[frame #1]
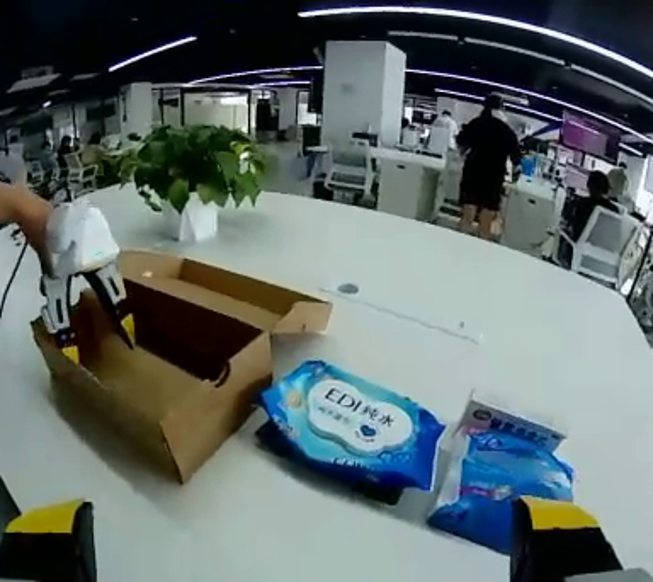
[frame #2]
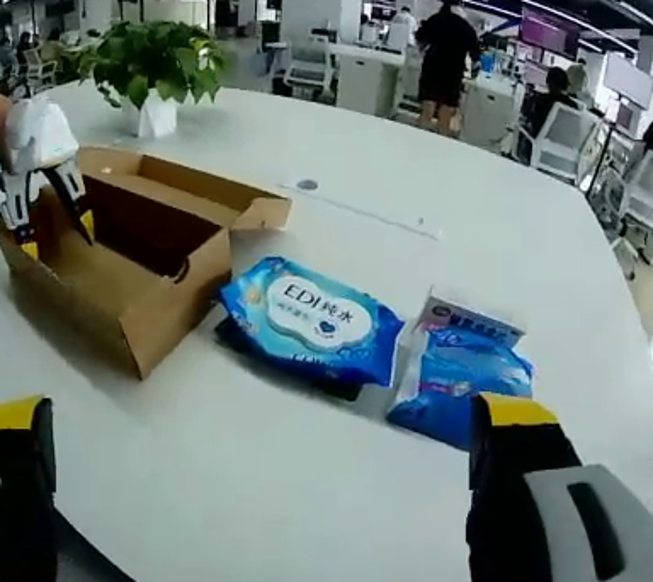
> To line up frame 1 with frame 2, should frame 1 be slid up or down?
Up.
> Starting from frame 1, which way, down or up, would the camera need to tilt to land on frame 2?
Down.
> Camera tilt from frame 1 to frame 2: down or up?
Down.
